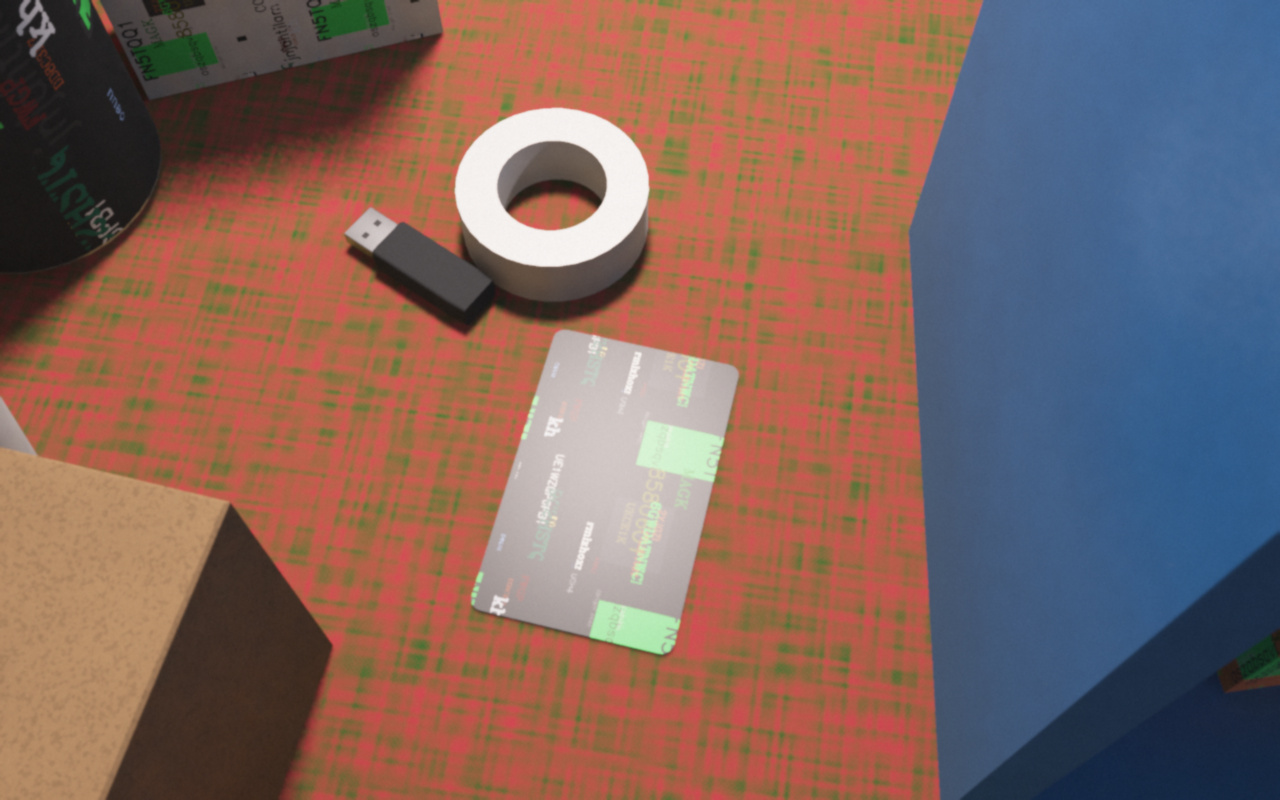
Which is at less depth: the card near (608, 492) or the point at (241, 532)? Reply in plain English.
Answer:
The nearer one is the point at (241, 532).
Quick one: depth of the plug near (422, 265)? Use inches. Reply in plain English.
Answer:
Somewhere near 14.9 inches.
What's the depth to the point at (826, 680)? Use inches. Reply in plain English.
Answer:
Around 13.1 inches.
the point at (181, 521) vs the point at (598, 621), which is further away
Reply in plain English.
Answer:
It would be the point at (598, 621).
